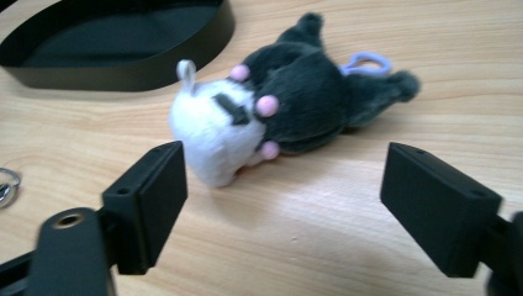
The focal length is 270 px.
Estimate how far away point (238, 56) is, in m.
0.238
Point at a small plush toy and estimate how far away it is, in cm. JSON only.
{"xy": [258, 114], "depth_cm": 13.6}
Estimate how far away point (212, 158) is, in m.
0.132
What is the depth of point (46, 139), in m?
0.236
